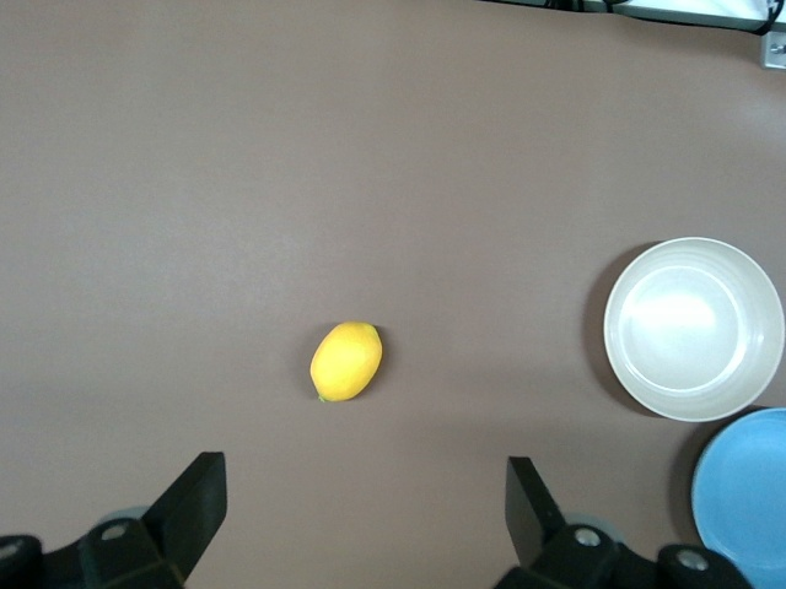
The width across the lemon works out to 2.6in.
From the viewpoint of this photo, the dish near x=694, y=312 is 20.6in away.
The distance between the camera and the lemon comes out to 18.3in.
